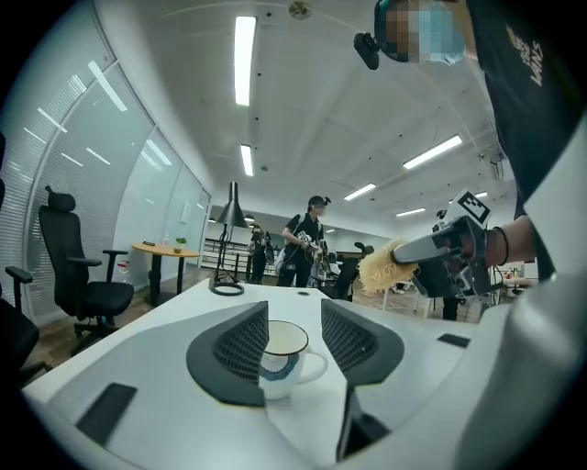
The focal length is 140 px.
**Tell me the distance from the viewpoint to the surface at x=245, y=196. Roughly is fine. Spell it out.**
Four hundred eighty-three centimetres.

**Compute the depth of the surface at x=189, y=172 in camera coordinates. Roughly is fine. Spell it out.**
Two hundred fifty-two centimetres.

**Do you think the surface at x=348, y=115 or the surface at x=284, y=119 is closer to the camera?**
The surface at x=348, y=115.

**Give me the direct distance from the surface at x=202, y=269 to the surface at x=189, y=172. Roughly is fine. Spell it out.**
Two hundred eighty-one centimetres.

